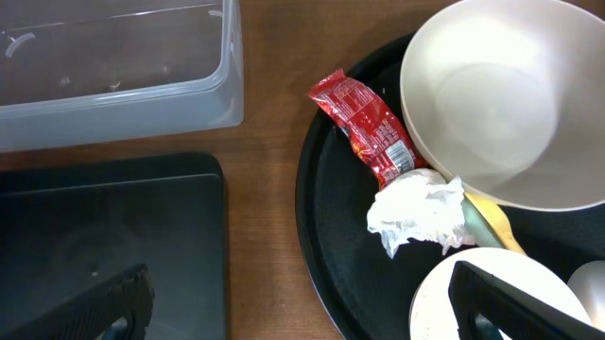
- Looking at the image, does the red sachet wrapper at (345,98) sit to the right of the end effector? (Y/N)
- Y
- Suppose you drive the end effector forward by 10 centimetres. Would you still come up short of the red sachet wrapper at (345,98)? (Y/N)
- Y
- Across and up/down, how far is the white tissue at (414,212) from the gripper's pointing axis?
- 9.0 centimetres right, 6.7 centimetres down
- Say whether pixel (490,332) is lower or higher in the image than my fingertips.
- lower
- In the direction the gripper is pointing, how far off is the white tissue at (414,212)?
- 13.7 centimetres
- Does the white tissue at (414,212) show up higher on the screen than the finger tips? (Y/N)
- Y
